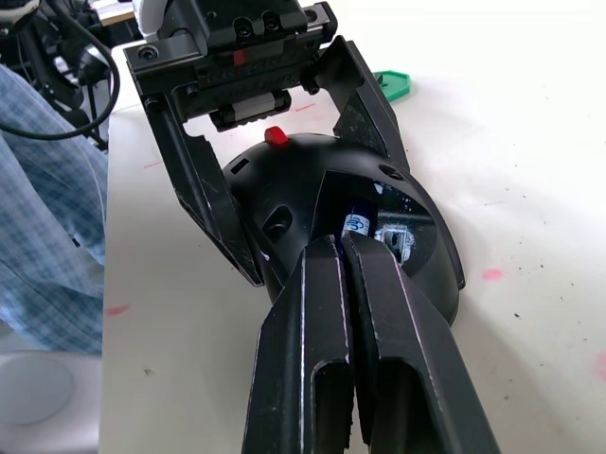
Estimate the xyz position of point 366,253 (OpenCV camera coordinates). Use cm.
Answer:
(1.4, 0.7, 8.4)

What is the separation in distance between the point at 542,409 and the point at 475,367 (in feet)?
0.05

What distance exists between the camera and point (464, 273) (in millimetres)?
111

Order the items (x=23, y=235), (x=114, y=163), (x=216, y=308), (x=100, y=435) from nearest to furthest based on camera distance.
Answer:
(x=100, y=435), (x=216, y=308), (x=114, y=163), (x=23, y=235)

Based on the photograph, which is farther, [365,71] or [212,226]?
[365,71]

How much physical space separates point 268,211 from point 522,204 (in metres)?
0.09

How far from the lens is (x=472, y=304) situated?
0.10m

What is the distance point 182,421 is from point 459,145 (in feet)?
0.48

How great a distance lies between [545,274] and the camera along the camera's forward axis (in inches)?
4.13

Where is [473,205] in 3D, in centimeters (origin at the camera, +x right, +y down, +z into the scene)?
(6.0, -0.7, 13.2)

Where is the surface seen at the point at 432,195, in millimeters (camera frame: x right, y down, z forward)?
(48, -11, 140)

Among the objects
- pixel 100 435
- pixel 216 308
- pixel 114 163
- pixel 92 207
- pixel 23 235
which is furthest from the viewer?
pixel 92 207

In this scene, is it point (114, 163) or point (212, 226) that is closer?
point (212, 226)

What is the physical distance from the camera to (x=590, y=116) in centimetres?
15.7

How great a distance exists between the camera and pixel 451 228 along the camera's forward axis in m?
0.13

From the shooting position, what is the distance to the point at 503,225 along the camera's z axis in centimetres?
12.2

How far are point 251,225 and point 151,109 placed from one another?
0.05 metres

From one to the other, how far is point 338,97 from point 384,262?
0.10 m

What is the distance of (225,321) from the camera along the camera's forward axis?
11.3 centimetres

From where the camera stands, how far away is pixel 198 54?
124 millimetres

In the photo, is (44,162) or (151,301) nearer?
(151,301)

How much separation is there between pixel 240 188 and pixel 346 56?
0.222ft

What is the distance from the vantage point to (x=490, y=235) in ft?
0.39
